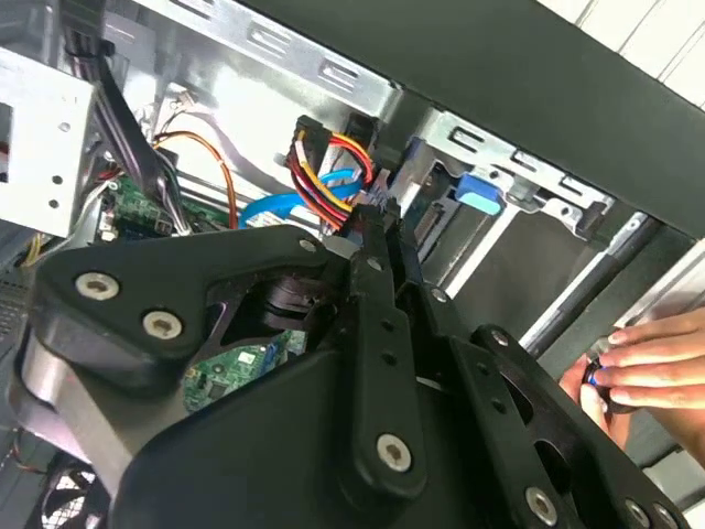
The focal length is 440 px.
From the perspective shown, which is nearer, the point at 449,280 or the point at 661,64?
the point at 449,280

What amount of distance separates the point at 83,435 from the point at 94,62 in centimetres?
14.2

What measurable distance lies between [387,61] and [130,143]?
11.3 cm

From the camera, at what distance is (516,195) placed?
0.578ft

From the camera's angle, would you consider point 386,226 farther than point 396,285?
Yes

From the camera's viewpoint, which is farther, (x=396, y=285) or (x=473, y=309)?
(x=473, y=309)

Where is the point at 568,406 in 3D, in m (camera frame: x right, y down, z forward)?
(0.050, 0.033, 0.100)

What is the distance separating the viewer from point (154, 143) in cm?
28.8

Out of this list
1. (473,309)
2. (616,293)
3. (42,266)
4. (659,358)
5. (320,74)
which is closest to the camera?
(42,266)

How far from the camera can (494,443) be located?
0.073 m

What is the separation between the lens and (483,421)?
3.04 inches

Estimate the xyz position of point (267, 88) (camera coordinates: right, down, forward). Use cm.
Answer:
(-5.5, -11.6, 29.0)

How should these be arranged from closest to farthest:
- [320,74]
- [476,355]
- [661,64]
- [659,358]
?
[476,355] < [320,74] < [661,64] < [659,358]

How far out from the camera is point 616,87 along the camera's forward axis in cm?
13.5

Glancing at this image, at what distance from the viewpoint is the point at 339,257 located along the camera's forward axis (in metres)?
0.119

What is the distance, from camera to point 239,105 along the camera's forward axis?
29.5cm

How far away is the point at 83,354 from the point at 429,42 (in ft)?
0.383

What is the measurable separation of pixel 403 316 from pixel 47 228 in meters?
0.141

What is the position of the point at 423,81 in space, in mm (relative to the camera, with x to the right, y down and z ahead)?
(22, -55, 131)

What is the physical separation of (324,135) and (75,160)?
0.090 metres

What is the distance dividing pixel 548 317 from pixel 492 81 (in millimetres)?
110

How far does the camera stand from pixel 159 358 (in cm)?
6.4

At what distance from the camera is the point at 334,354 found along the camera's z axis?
0.086 meters
